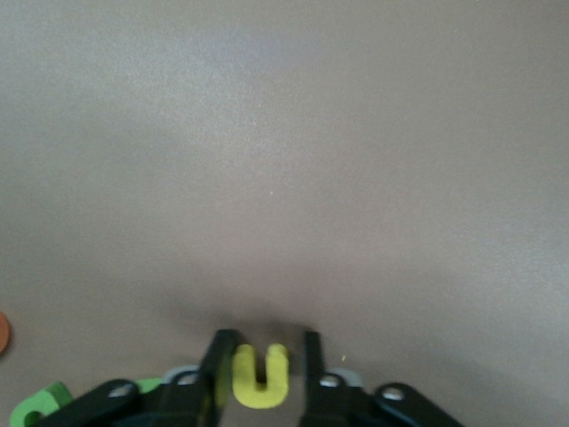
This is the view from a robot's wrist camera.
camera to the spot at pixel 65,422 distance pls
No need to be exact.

0.10 m

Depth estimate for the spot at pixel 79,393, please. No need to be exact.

0.16 m

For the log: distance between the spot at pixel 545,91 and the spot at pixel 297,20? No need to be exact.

0.11 m

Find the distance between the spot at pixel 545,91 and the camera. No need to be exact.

0.15 m

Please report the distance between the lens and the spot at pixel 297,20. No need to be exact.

0.16 m

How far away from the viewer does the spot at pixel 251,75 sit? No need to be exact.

0.16 m

